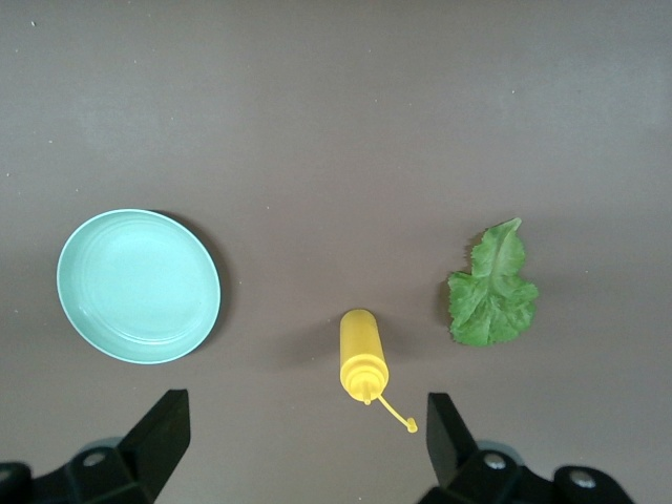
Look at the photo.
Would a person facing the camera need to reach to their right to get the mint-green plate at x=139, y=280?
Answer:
yes
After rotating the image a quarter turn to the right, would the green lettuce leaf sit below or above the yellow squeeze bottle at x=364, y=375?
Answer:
below
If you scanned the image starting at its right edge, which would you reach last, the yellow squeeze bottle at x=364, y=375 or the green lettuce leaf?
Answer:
the yellow squeeze bottle
